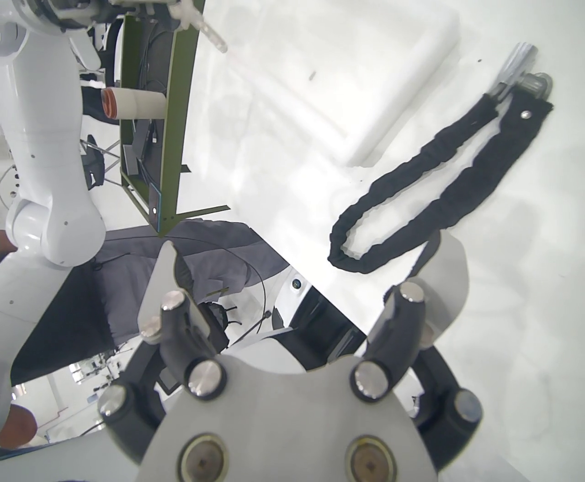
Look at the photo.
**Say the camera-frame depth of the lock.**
approximately 7.9 inches

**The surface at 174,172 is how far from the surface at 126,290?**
approximately 17.3 inches

